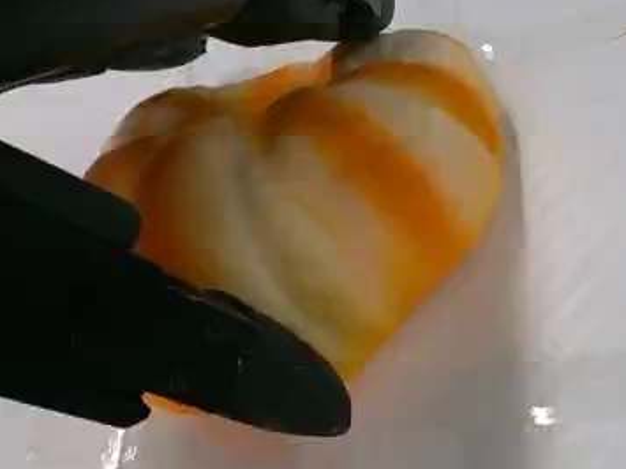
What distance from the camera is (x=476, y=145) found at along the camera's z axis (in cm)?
14.4

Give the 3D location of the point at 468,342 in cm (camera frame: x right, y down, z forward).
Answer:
(3.1, 2.2, 14.4)

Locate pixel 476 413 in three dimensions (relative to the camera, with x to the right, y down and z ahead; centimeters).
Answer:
(3.0, 3.3, 13.4)

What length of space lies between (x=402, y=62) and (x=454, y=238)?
38 millimetres

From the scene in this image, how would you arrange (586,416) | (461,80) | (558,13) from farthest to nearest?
(558,13), (461,80), (586,416)

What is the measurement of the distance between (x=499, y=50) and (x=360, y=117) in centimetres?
7.2

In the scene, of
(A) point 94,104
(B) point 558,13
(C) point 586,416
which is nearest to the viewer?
(C) point 586,416

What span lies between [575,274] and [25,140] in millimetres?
218

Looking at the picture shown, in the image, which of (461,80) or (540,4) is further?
(540,4)

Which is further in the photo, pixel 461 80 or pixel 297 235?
pixel 461 80

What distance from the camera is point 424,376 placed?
0.471 ft

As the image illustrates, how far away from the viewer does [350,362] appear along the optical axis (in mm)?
135

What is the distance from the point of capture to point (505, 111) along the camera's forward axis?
17.4 cm

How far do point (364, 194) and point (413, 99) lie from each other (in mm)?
23

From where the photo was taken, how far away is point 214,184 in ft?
0.41

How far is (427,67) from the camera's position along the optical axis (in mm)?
145

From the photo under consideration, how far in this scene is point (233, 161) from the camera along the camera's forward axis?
0.13m

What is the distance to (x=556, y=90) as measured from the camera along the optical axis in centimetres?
17.1

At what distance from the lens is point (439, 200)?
137 mm

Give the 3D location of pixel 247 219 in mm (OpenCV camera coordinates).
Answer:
(-12, -3, 125)

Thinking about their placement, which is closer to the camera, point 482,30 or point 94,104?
point 482,30

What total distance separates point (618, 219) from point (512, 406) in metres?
0.04

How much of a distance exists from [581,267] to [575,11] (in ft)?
0.26
